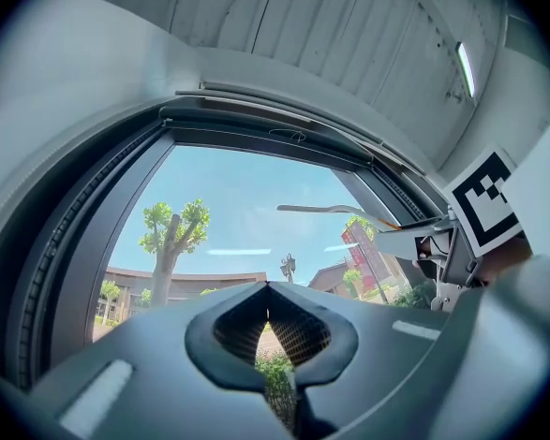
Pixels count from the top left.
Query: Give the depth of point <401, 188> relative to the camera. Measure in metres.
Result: Around 0.442 m.
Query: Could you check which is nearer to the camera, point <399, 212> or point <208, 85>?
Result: Point <399, 212>.
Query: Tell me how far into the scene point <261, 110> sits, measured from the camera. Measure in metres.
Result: Around 0.892 m.
